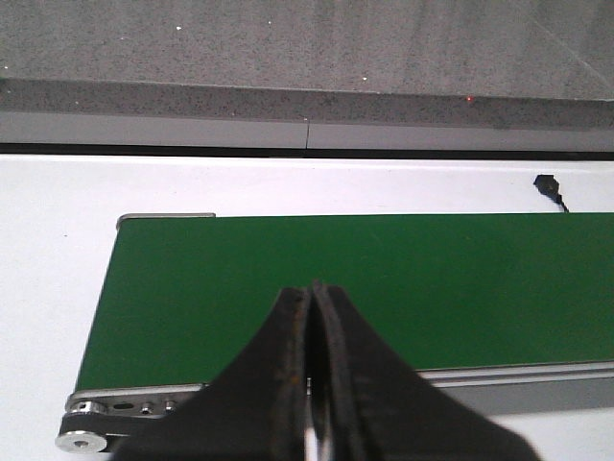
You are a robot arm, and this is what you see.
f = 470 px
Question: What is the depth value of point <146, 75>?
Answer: Approximately 51.7 cm.

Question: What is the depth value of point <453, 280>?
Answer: Approximately 37.1 cm.

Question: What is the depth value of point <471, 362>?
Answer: Approximately 31.9 cm.

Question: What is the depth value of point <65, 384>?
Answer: Approximately 35.5 cm.

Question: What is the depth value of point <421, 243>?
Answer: Approximately 40.0 cm.

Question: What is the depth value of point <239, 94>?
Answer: Approximately 52.1 cm.

